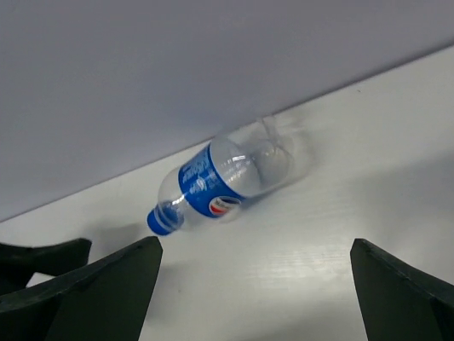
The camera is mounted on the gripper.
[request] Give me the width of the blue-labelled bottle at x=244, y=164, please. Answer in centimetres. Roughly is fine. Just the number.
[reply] 5
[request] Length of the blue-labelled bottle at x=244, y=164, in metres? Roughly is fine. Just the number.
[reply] 0.15
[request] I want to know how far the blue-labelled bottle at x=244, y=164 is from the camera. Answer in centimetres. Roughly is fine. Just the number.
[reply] 26
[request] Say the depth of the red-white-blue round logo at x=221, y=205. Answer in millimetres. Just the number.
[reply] 274
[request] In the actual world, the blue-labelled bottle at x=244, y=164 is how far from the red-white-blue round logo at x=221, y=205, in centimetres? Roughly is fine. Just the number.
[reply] 4
